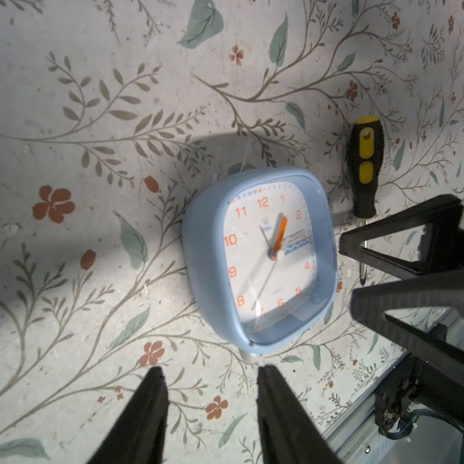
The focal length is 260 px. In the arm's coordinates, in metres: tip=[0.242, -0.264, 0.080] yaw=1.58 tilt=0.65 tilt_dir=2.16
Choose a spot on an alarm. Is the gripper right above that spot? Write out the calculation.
Alarm: at (257, 227)
Going straight down, the gripper lands at: (148, 313)
Gap right in the picture ≈ 0.054 m
Gap up in the picture ≈ 0.046 m
Picture right, in the arm's axes = (cos(yaw), sin(yaw)) = (cos(1.58), sin(1.58)) = (-0.009, 1.000)
Picture up, in the arm's axes = (-sin(yaw), cos(yaw)) = (-1.000, -0.009)
Move = gap right * picture right + gap up * picture up = 0.054 * (-0.009, 1.000) + 0.046 * (-1.000, -0.009) = (-0.046, 0.054) m
Goal = tip + move = (0.242, -0.264) + (-0.046, 0.054) = (0.196, -0.210) m
Length of the move = sqrt((-0.046)^2 + 0.054^2) = 0.071 m
Lined up (within 0.02 m)? 0.071 >= 0.02, so no
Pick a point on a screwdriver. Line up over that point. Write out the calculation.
Screwdriver: at (365, 150)
Going straight down, the gripper lands at: (148, 313)
Gap right in the picture ≈ 0.176 m
Gap up in the picture ≈ 0.096 m
Picture right, in the arm's axes = (cos(yaw), sin(yaw)) = (cos(1.58), sin(1.58)) = (-0.009, 1.000)
Picture up, in the arm's axes = (-sin(yaw), cos(yaw)) = (-1.000, -0.009)
Move = gap right * picture right + gap up * picture up = 0.176 * (-0.009, 1.000) + 0.096 * (-1.000, -0.009) = (-0.098, 0.175) m
Goal = tip + move = (0.242, -0.264) + (-0.098, 0.175) = (0.144, -0.089) m
Length of the move = sqrt((-0.098)^2 + 0.175^2) = 0.201 m
Lined up already (within 0.02 m)? 0.201 >= 0.02, so no
